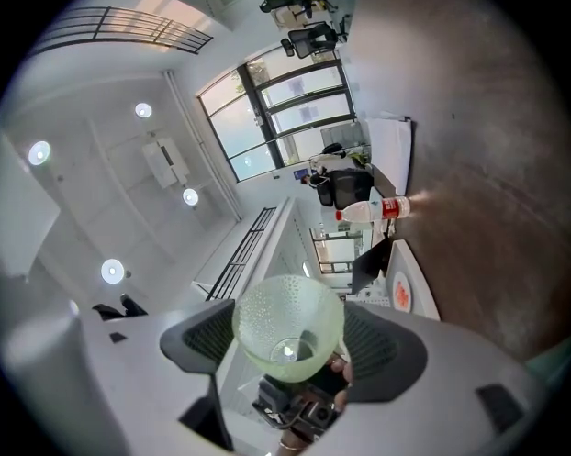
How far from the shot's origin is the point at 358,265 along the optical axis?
52.9 cm

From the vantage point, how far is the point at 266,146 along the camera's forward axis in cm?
382.6

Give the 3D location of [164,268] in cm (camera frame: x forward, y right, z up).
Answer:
(323.6, -356.5, -115.5)

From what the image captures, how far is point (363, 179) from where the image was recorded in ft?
4.32

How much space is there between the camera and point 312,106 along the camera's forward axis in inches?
114.85

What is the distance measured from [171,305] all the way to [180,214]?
107.93 inches

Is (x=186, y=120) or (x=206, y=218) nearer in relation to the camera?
(x=186, y=120)

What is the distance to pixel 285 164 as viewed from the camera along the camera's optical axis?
4.05 meters

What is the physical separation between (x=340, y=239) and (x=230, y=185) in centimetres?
448.0

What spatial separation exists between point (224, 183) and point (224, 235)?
178.2 centimetres

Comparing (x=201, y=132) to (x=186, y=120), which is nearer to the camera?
(x=186, y=120)

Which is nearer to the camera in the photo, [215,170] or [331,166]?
[331,166]

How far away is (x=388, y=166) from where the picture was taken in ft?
1.27

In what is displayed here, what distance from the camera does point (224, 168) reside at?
443.5 cm

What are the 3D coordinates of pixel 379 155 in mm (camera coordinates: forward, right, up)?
(448, 368, 289)

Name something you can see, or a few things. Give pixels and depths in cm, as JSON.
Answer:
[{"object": "cup", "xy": [286, 328], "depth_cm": 9.0}]

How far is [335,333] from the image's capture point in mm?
69

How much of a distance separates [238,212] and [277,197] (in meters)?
1.66
